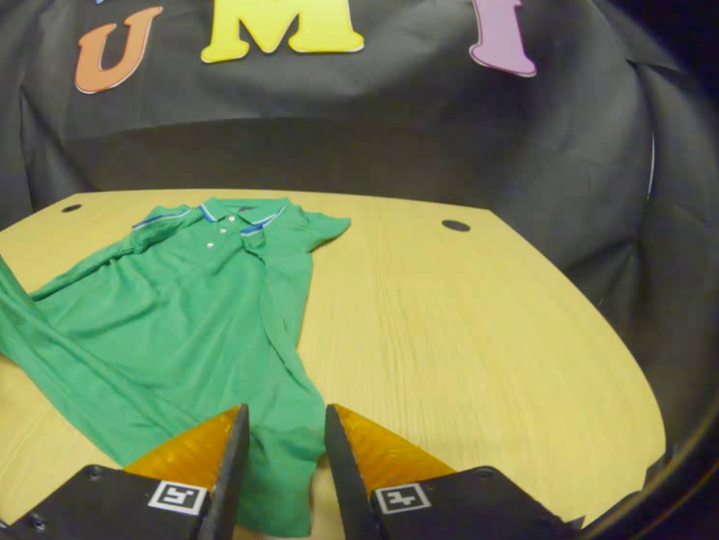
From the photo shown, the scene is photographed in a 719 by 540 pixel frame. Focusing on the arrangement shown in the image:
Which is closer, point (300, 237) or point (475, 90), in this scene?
point (300, 237)

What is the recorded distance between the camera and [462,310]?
31.9 cm

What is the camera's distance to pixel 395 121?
54.5 centimetres

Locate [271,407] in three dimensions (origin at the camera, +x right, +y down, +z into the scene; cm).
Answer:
(-5.8, 11.1, 19.3)

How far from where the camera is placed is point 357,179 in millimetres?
623

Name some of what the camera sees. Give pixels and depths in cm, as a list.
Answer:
- table [499, 324]: 30.3 cm
- shirt [180, 305]: 26.8 cm

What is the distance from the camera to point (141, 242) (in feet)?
1.13

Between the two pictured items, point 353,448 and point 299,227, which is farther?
point 299,227

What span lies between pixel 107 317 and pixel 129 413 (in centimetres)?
13.1

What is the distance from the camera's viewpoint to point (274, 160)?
59.0 centimetres

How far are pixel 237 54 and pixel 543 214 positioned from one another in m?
0.77

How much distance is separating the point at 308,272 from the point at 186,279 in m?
0.14

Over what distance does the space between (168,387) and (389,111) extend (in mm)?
604

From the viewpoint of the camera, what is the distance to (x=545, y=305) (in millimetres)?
340

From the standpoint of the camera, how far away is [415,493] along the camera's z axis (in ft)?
0.22

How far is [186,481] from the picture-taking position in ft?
0.21

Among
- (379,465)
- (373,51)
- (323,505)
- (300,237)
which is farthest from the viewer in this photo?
(373,51)

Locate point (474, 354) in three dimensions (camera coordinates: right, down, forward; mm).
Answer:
(109, 85, 262)
